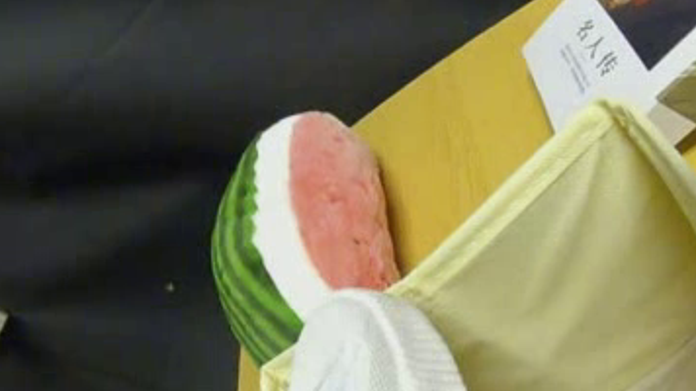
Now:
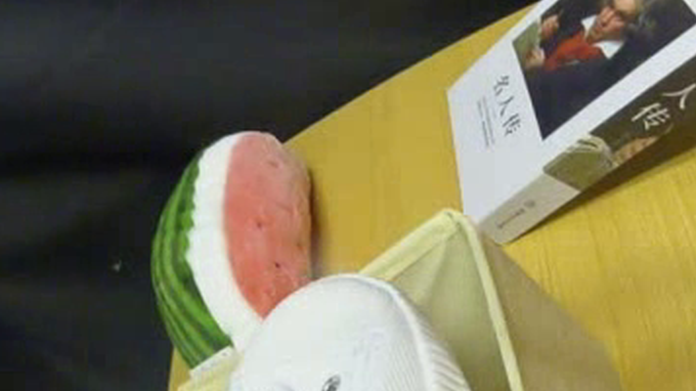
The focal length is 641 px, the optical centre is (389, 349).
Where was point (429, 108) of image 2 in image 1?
[499, 73]
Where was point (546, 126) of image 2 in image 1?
[649, 57]
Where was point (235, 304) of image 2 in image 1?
[313, 284]
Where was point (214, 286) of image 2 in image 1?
[287, 268]
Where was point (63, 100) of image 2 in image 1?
[101, 104]
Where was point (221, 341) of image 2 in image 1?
[295, 329]
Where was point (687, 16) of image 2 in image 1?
out of view
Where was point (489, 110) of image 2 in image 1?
[577, 55]
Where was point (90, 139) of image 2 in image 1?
[133, 145]
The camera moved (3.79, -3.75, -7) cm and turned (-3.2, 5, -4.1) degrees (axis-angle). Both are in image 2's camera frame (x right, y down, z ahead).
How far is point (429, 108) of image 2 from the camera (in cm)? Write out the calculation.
In image 1: (499, 73)
Lens distortion: too large to triangulate
Depth by eye ≈ 60.3 cm
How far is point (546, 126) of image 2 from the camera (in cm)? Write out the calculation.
In image 1: (649, 57)
Lens distortion: too large to triangulate
Depth by eye ≈ 39.6 cm
